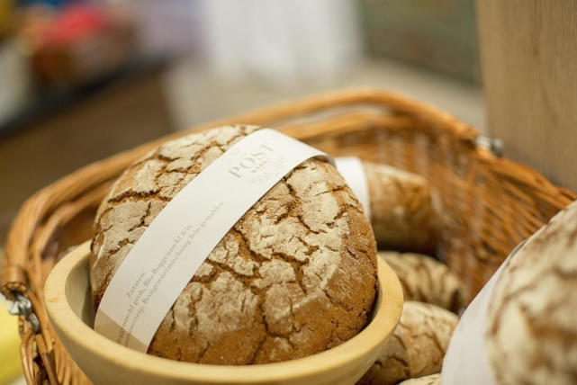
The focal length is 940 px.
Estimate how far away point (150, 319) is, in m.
0.707
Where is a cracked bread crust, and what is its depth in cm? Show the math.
Pixel: (255, 261)
Edge pixels: (98, 210), (374, 299)
Size in pixels = sqrt((374 - 98)^2 + (299 - 210)^2) = 290 px
Physical size: about 22.0 cm
Distance = focal length * physical size / size in pixels = 940 * 22.0 / 290 = 71.3 cm
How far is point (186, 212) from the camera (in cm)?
72.8
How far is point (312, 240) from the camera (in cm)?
72.1
